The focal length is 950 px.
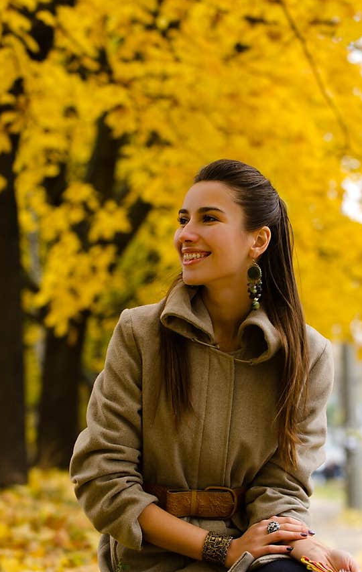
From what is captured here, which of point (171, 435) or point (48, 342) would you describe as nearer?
point (171, 435)

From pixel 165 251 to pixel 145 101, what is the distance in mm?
4172

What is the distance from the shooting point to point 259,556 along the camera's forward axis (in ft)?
9.05

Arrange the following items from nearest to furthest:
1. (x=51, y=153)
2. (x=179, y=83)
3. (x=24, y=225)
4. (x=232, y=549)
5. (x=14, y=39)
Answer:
(x=232, y=549) < (x=14, y=39) < (x=179, y=83) < (x=51, y=153) < (x=24, y=225)

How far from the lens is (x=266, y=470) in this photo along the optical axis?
120 inches

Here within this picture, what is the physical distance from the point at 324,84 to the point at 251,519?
224 inches

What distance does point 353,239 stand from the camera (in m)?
10.6

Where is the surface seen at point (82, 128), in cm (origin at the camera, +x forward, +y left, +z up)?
(1102, 113, 180)

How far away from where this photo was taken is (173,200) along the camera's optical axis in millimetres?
9127

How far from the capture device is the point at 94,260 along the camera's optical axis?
35.4 feet

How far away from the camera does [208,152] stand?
799 centimetres

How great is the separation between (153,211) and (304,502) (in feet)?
30.2

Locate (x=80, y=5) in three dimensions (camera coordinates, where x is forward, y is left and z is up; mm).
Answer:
(7344, 756, 2123)

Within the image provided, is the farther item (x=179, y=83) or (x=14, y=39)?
(x=179, y=83)

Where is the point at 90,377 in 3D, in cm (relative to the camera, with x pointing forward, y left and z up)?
(1490, 142, -144)

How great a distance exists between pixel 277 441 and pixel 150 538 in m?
0.51

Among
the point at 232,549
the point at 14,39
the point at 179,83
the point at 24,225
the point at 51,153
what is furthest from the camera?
the point at 24,225

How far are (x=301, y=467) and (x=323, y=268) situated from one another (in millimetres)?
7959

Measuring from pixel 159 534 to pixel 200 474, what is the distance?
240 millimetres

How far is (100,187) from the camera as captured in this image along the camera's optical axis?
11058 mm

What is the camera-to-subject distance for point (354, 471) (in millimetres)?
16551

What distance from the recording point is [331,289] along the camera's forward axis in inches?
429
